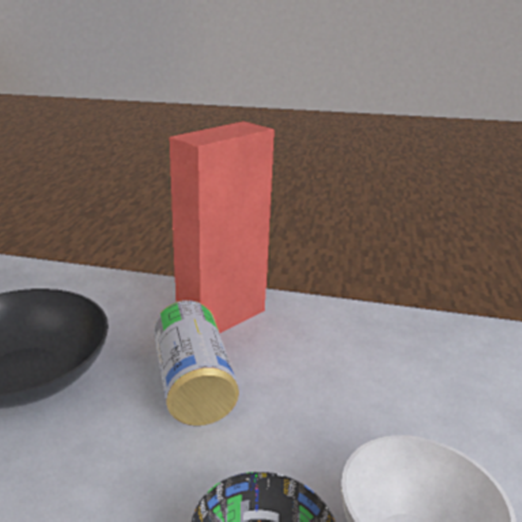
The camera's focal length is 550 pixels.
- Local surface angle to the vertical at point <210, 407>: 0°
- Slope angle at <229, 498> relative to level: 71°
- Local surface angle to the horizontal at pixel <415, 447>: 82°
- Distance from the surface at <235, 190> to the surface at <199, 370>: 0.195 meters
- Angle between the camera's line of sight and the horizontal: 27°
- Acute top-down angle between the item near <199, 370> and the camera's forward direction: 17°
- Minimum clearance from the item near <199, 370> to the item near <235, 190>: 0.008 meters
